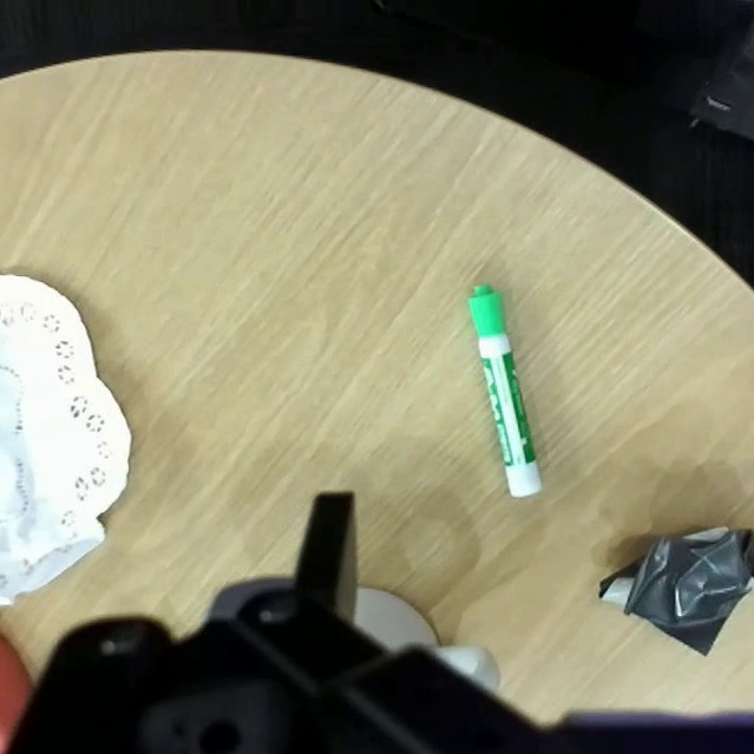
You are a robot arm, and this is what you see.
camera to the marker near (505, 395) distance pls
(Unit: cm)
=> ~47.1 cm
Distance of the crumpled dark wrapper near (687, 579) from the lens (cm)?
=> ~48.6 cm
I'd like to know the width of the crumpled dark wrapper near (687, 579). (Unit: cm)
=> ~6.1 cm
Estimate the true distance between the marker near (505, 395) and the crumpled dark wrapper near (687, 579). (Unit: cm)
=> ~14.7 cm
